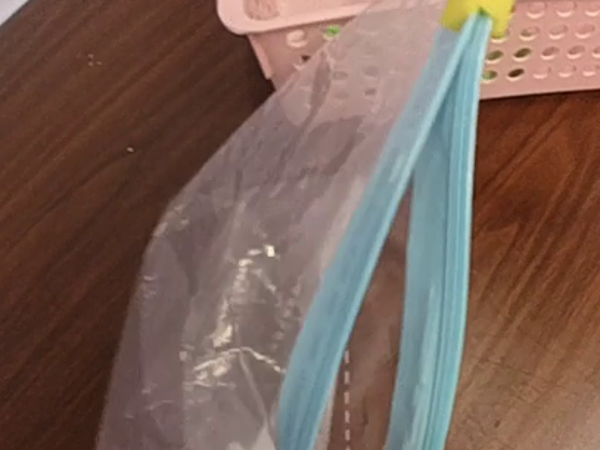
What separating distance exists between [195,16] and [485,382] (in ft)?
0.931

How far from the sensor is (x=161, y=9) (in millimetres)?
325

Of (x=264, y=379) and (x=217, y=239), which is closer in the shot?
(x=264, y=379)

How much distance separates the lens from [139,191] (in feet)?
0.859

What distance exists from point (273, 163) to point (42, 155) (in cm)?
15.7

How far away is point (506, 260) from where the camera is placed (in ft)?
0.703

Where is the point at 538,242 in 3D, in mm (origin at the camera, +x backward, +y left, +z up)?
(-215, -112, -7)

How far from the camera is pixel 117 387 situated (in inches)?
8.60

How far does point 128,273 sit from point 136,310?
0.068 feet

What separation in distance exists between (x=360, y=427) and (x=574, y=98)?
0.208 m

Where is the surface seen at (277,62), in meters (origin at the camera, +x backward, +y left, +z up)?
(-0.205, 0.009, 0.070)

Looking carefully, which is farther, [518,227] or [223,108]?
[223,108]

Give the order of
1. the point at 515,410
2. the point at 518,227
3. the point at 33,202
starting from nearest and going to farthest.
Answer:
the point at 515,410 → the point at 518,227 → the point at 33,202

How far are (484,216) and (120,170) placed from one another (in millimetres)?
197

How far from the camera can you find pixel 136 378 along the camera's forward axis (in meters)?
0.218

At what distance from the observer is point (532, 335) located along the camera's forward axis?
0.652ft

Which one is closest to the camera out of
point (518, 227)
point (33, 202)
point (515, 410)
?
point (515, 410)

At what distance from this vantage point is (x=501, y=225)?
0.727ft

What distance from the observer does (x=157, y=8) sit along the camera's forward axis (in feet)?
1.073

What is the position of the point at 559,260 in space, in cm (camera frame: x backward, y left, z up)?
(-21.0, -12.1, -1.5)

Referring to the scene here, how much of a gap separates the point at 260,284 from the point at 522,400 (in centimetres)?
12.8

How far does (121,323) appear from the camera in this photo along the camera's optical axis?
23.2 cm

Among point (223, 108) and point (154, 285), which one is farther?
point (223, 108)
